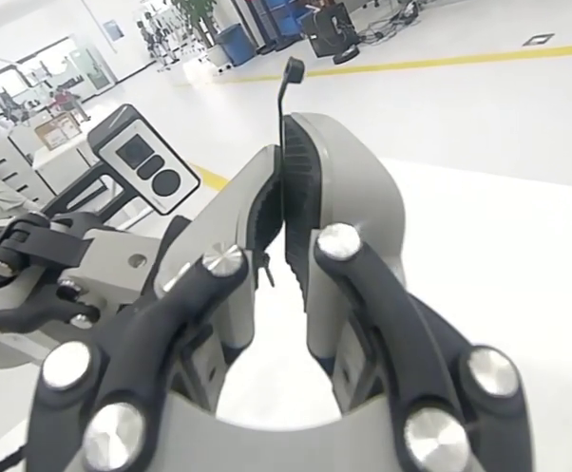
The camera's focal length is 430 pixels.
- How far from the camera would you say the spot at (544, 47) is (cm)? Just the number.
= 203.2
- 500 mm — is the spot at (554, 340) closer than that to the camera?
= yep
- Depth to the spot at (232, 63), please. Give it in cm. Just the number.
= 519.6
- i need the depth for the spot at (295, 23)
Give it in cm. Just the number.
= 456.8
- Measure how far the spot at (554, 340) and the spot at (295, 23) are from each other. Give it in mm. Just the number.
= 4976
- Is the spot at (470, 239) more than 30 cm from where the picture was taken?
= yep
